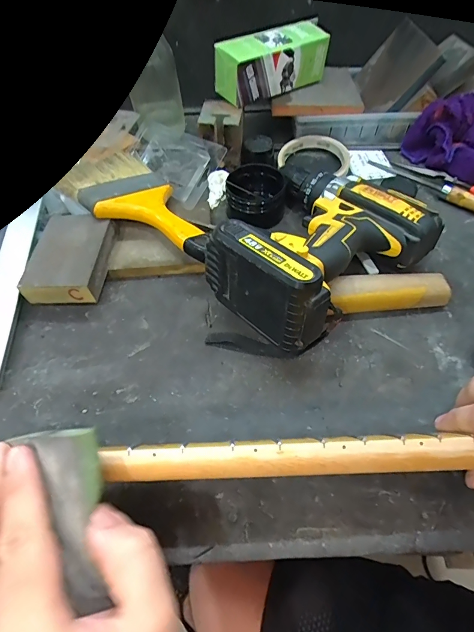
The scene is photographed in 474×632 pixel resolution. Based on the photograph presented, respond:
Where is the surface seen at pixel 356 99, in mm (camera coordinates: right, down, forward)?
(157, -286, 488)

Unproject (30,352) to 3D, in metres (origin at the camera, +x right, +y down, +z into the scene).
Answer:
(-0.193, 0.034, 0.347)

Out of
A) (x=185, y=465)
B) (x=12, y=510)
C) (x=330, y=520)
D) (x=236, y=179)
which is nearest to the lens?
(x=12, y=510)

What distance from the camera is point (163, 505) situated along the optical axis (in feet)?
0.897

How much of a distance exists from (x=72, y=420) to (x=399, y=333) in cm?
29.9

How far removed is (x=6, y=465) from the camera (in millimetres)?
205

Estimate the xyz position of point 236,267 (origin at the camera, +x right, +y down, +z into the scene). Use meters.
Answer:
(-0.001, -0.038, 0.291)

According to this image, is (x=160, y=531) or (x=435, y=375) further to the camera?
(x=435, y=375)

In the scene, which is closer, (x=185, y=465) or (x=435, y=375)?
(x=185, y=465)

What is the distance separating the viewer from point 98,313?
0.369m

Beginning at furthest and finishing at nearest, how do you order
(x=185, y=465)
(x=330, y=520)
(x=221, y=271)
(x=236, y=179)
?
1. (x=236, y=179)
2. (x=221, y=271)
3. (x=330, y=520)
4. (x=185, y=465)

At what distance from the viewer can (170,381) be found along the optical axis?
32.7 centimetres

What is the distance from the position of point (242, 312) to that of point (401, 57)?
425 millimetres

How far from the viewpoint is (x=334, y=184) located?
0.384 meters

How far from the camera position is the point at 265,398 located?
31.6cm

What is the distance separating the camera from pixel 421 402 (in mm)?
308

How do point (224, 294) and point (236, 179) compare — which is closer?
point (224, 294)

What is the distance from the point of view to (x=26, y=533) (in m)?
0.178

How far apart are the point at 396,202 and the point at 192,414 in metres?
0.274

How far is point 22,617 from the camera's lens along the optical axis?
159 mm

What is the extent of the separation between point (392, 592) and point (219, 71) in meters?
0.608

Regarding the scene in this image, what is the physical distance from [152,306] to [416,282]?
0.836ft

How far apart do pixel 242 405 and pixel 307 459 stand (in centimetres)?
9.5
